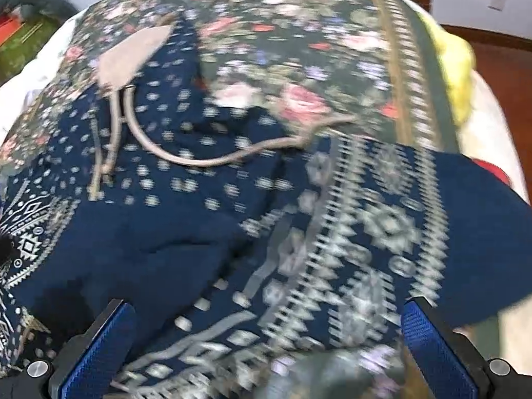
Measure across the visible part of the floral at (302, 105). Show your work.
Real size ≈ 4.8 cm
Endpoints: (280, 99), (328, 112)
Size in the image = √((328 − 280)² + (112 − 99)²) = 50 px
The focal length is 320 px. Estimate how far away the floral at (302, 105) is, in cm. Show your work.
Depth = focal length × real size / size in the image = 320 × 4.8 / 50 = 30.7 cm
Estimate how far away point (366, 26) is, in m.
0.348
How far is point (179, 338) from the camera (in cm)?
18.8
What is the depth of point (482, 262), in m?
0.171
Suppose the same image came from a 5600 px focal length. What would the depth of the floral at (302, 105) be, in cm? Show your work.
Depth = focal length × real size / size in the image = 5600 × 4.8 / 50 = 537.6 cm
